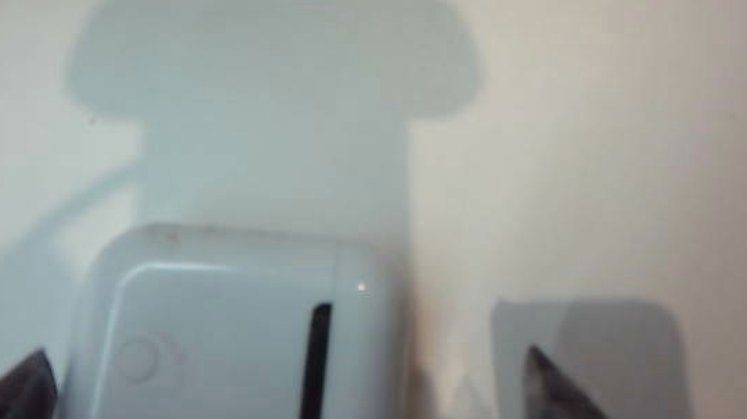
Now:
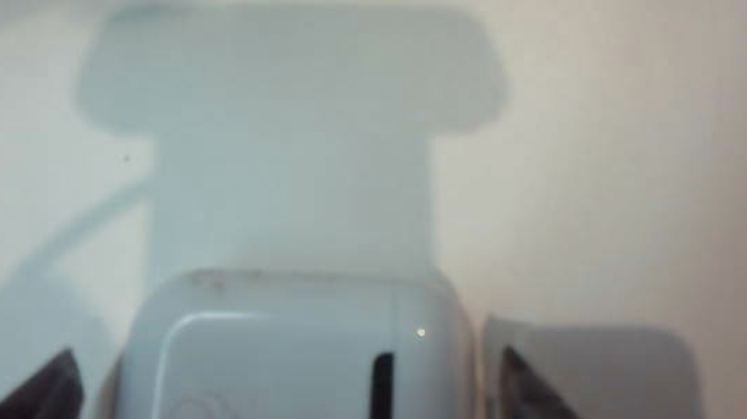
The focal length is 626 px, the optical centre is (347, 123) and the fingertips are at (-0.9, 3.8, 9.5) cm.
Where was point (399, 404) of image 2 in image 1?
[333, 350]
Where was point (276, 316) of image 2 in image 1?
[224, 268]
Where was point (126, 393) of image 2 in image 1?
[81, 334]
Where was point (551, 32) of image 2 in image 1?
[503, 16]
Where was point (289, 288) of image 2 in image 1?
[238, 242]
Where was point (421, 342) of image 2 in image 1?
[361, 295]
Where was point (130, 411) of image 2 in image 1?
[84, 350]
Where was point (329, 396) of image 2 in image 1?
[269, 341]
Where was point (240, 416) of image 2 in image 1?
[185, 357]
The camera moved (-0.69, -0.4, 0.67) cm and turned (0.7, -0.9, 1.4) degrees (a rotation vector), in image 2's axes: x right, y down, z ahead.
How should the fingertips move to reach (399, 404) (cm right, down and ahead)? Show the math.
Match in image 1: (333, 350)
Lens distortion: small
Corrected for the turn = (333, 350) rotated by (-0.7, 0.9, -1.4) degrees = (348, 359)
Parallax in x = 348 - 399 = -51 px
Pixels from centre = 348 - 347 = 1 px
Depth = (focal length * move right - pixels from centre * move ahead) / parallax = (626 * (-0.69) - 1 * 0.67) / (-51) = (-431.94 - 0.67) / (-51) = -432.61 / (-51) = 8.5 cm
Right of the camera = (x - centre x) * depth / focal length = (399 - 347) * 8.5 / 626 = 0.7 cm
Down from the camera = (y - centre y) * depth / focal length = (404 - 123) * 8.5 / 626 = 3.8 cm
From the fingertips = (right, down, depth) - fingertips = (0.7, 3.8, 8.5) - (-0.9, 3.8, 9.5) = (1.6, 0.0, -1.0) cm
Between the fingers? yes
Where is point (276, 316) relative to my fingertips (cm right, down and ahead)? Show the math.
Match in image 1: (224, 268)
Lens distortion: small
Corrected for the turn = (224, 268) rotated by (-0.7, 0.9, -1.4) degrees = (238, 278)
Parallax in x = 238 - 276 = -38 px
Pixels from centre = 238 - 347 = -109 px
Depth = (focal length * move right - pixels from centre * move ahead) / parallax = (626 * (-0.69) - (-109) * 0.67) / (-38) = (-431.94 - (-73.03)) / (-38) = -358.91 / (-38) = 9.4 cm
Right of the camera = (x - centre x) * depth / focal length = (276 - 347) * 9.4 / 626 = -1.1 cm
Down from the camera = (y - centre y) * depth / focal length = (316 - 123) * 9.4 / 626 = 2.9 cm
From the fingertips = (right, down, depth) - fingertips = (-1.1, 2.9, 9.4) - (-0.9, 3.8, 9.5) = (-0.2, -0.9, -0.1) cm
Between the fingers? yes
